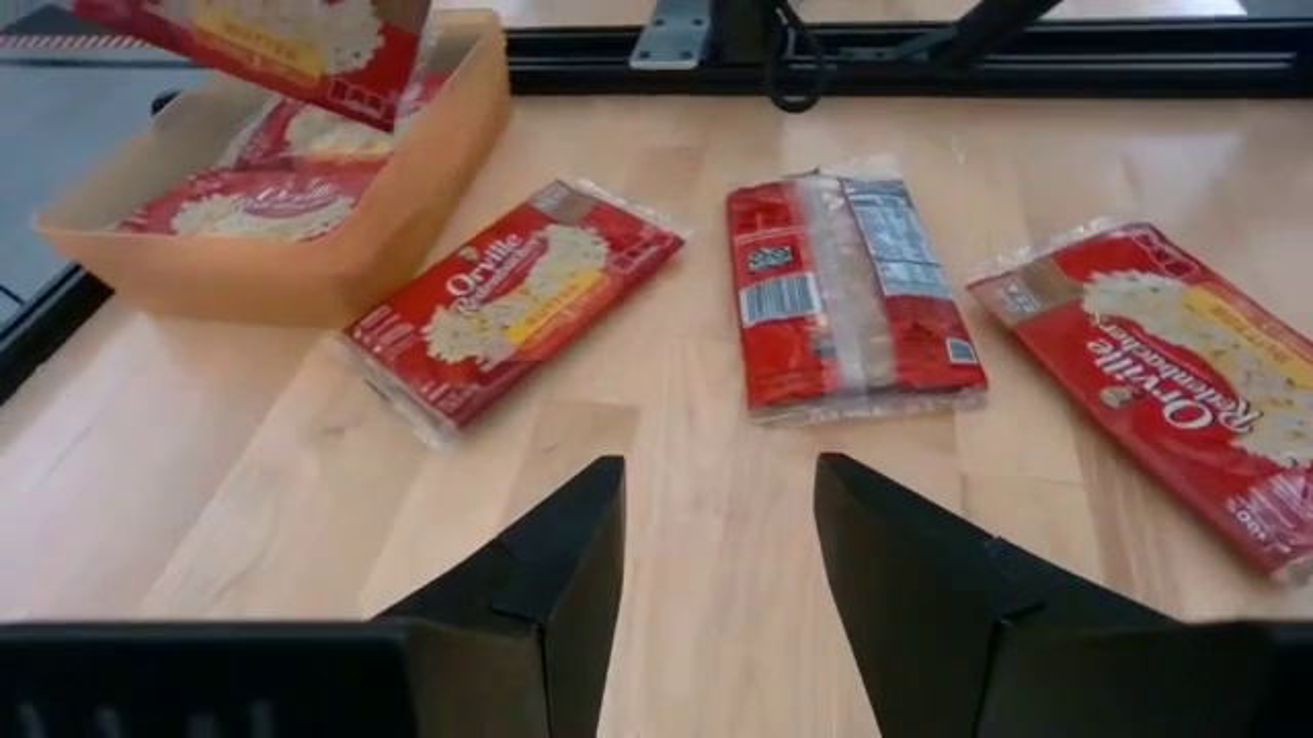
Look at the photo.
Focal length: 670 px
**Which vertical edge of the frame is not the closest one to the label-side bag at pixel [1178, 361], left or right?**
left

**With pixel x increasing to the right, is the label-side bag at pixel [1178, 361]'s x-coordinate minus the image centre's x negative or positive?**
positive

